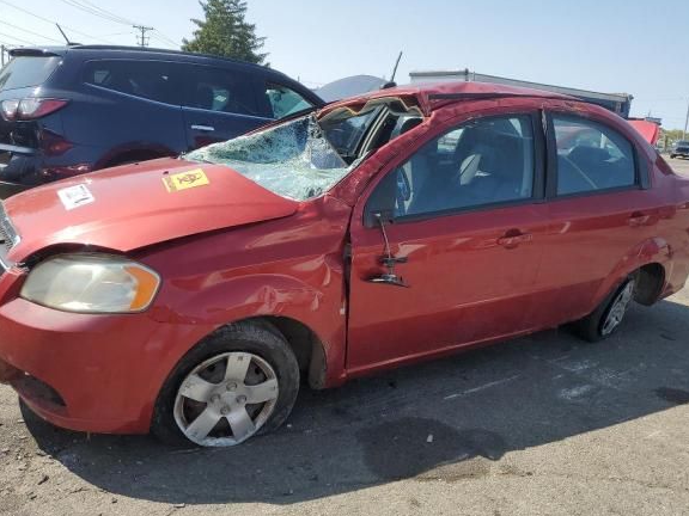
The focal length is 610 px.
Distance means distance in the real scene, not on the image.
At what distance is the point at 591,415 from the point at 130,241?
2566 millimetres

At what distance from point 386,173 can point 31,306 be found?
5.45ft

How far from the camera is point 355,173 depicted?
295 cm

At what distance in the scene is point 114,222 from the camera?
2.55m

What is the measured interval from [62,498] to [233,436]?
0.73 meters

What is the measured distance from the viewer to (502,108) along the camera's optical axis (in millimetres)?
3493

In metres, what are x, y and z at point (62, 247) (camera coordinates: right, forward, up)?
(-1.14, 2.46, 0.04)

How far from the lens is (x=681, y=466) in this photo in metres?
2.90

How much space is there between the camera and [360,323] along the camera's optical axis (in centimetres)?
295

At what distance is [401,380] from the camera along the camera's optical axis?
359 centimetres

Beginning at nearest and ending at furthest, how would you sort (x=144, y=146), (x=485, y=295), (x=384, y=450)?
(x=384, y=450) → (x=485, y=295) → (x=144, y=146)

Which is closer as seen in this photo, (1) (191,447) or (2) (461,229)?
(1) (191,447)

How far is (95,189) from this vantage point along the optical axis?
119 inches

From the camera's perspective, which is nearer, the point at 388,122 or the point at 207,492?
the point at 207,492

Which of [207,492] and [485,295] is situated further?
[485,295]

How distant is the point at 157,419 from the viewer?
2589mm

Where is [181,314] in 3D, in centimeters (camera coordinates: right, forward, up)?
(-65, 242, -23)

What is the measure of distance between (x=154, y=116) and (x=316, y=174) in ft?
9.52

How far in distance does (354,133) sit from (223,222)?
123 cm

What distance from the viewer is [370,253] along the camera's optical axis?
2880 mm

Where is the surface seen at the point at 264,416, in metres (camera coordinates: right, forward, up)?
(-0.37, 2.83, -0.74)

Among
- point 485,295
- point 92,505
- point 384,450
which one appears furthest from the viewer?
point 485,295

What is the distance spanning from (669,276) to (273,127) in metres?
3.09
